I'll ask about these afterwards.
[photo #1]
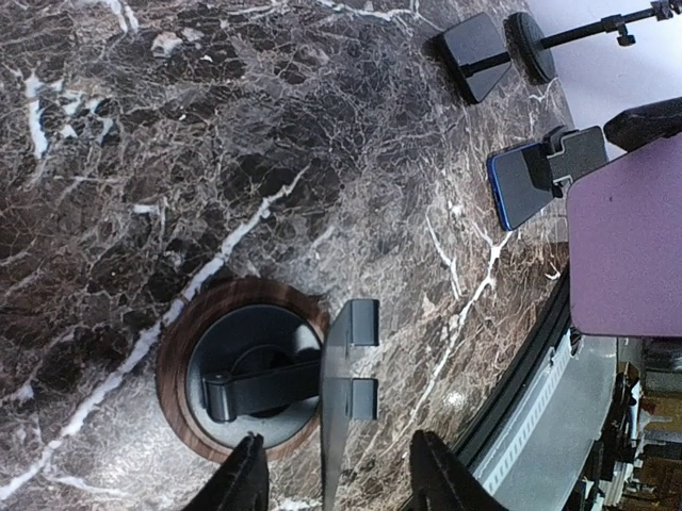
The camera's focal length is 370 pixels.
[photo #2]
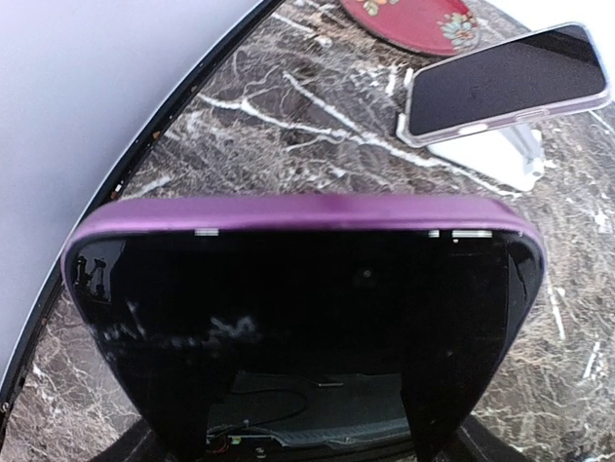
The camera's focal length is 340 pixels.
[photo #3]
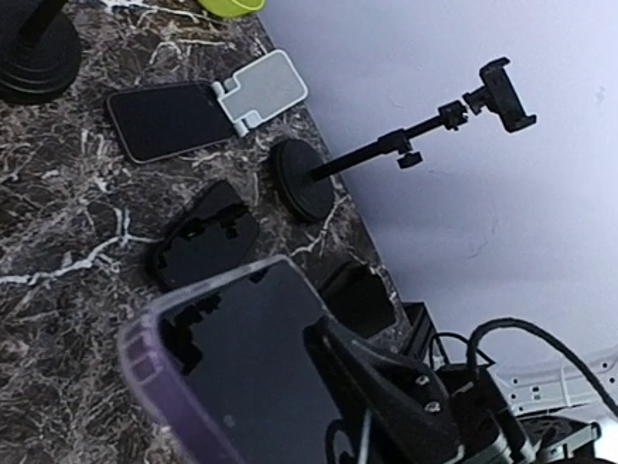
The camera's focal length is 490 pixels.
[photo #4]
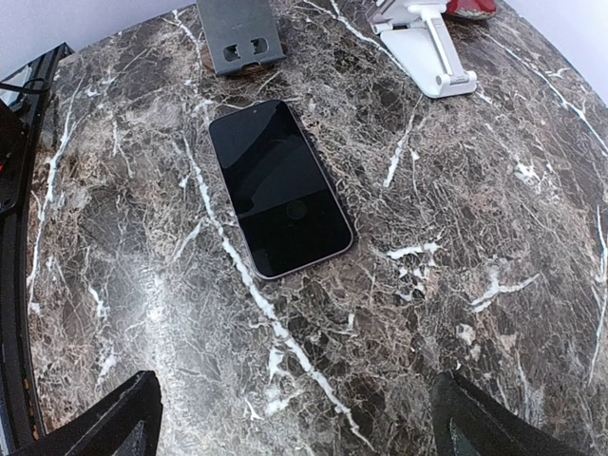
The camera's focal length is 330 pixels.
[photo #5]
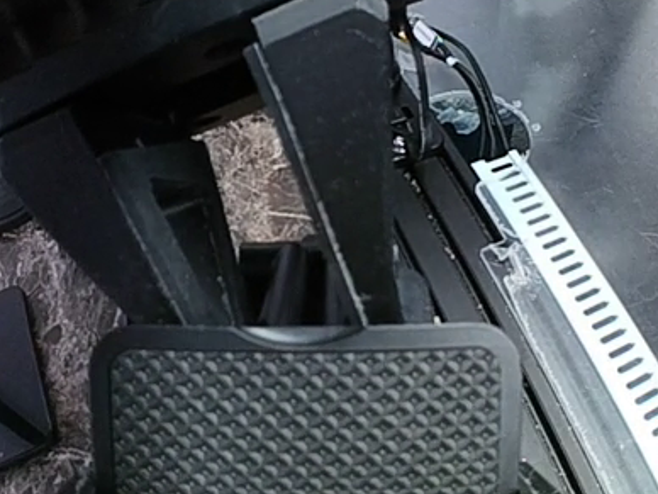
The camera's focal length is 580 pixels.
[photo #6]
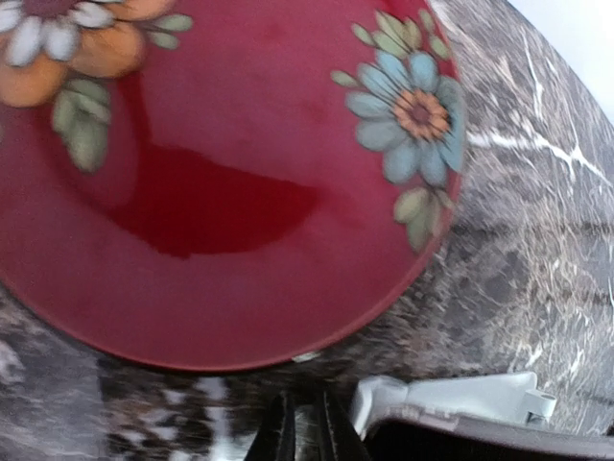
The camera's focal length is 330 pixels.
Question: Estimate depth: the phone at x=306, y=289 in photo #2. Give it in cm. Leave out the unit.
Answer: 3.9

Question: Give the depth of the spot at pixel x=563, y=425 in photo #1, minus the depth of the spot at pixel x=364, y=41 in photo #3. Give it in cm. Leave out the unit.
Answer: -26.1

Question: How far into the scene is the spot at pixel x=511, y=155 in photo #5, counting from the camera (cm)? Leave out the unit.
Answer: 42.4

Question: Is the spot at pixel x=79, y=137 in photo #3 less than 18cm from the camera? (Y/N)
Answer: N

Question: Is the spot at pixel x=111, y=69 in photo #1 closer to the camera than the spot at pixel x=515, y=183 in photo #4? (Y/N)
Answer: Y

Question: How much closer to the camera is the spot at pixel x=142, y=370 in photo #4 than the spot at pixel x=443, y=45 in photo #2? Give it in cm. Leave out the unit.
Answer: 7.8

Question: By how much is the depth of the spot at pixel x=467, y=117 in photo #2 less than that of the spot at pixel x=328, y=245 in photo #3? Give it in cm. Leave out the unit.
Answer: 43.2

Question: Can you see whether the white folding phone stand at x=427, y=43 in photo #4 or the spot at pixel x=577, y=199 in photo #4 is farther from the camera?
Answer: white folding phone stand at x=427, y=43 in photo #4

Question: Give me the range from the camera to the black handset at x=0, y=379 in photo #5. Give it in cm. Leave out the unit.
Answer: 36.0

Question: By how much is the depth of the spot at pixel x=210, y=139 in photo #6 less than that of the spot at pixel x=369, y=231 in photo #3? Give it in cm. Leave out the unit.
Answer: 72.3

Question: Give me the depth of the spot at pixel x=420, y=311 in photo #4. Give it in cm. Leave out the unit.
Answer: 20.2

